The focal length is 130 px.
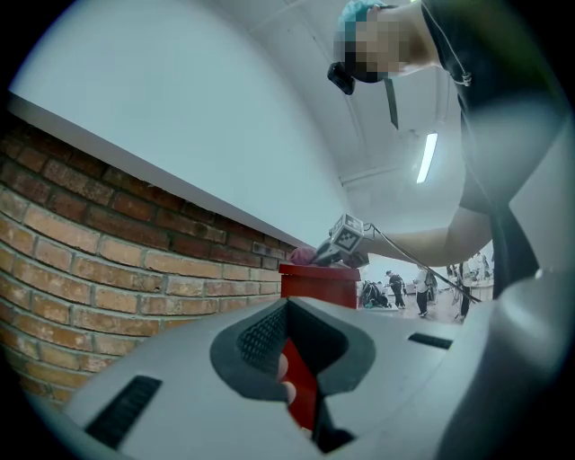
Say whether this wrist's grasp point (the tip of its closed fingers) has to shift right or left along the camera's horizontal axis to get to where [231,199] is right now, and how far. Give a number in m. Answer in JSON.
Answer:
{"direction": "left", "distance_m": 0.157}

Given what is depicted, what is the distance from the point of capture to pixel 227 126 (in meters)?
0.337

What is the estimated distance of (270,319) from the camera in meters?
0.083

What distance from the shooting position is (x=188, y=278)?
0.322m

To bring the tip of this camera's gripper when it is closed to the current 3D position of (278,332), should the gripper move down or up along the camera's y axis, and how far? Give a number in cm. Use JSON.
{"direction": "down", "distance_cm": 2.5}

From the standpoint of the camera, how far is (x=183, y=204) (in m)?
0.341

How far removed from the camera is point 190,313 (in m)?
0.302

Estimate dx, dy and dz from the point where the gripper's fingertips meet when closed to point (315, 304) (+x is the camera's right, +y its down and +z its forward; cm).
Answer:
(1.2, 0.2, -1.8)

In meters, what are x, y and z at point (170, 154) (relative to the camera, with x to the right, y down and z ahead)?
(-0.244, -0.157, 0.206)

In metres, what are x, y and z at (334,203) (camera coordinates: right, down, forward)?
(0.534, -0.301, 1.493)

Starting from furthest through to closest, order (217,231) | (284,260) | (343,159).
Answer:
(343,159)
(284,260)
(217,231)

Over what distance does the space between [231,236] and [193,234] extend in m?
0.139

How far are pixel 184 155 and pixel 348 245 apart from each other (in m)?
0.452

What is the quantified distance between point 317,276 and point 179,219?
0.398m

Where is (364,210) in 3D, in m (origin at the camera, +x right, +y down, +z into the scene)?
(2.073, -0.519, 3.389)

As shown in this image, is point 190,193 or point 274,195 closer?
point 190,193

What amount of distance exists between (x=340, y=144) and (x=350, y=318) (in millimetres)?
2399

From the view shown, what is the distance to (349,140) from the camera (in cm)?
177.2

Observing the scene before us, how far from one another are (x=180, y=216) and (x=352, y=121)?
2219mm

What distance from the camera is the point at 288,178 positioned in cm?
62.9

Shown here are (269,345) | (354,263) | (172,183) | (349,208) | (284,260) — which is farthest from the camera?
(349,208)

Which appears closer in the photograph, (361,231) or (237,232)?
(361,231)

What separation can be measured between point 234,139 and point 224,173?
136mm

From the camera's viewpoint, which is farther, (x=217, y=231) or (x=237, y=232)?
(x=237, y=232)

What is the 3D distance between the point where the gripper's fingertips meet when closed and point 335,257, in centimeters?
31.1

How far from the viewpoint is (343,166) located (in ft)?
7.421

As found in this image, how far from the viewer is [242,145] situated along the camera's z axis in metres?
0.386
